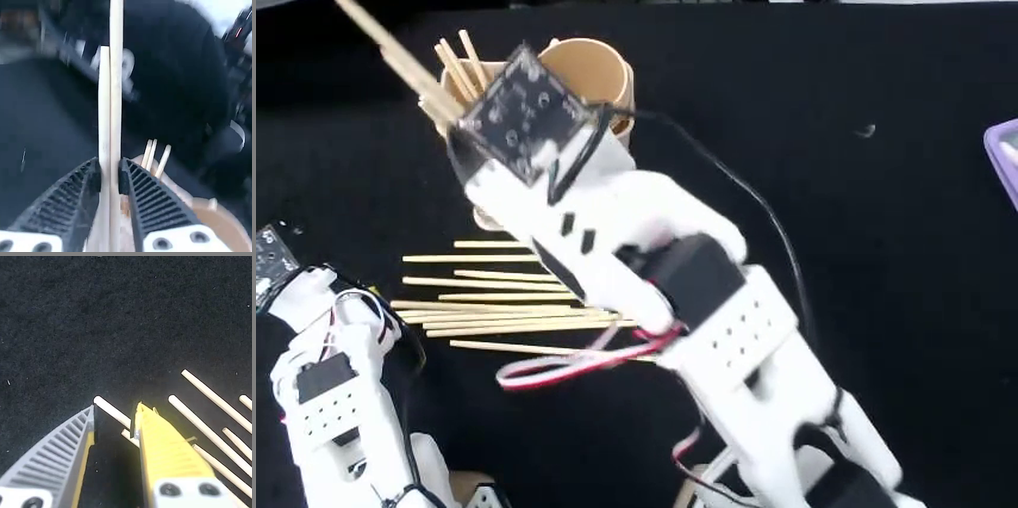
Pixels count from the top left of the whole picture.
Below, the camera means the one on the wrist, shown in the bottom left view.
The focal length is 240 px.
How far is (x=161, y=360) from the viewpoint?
0.18 metres

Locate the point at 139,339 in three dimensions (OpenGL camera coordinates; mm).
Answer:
(10, 31, -177)

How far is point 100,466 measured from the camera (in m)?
0.16

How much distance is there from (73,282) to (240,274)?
0.455 ft

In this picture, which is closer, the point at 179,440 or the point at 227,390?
the point at 179,440

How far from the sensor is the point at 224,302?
0.20 m

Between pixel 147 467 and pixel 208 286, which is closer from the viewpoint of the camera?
pixel 147 467

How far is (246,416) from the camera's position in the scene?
0.18m

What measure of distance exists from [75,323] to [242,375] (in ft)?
0.43

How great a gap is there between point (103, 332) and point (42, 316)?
44mm

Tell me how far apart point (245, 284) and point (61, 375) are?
0.552ft

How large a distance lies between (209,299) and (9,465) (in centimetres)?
18.8

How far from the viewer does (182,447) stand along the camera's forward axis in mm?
100

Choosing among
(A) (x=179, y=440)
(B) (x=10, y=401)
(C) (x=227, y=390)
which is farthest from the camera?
(C) (x=227, y=390)

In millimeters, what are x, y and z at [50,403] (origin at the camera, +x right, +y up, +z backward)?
(-50, -14, -158)

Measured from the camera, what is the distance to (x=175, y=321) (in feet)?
0.61

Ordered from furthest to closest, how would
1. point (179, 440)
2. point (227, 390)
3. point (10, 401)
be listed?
point (227, 390), point (10, 401), point (179, 440)

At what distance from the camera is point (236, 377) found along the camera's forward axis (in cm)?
18.4

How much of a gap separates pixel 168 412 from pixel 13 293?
0.454 ft

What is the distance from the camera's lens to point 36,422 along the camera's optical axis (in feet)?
0.51

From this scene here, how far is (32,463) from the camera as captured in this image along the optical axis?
8.6 centimetres

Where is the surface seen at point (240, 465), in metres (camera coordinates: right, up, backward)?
(0.081, -0.058, -0.171)
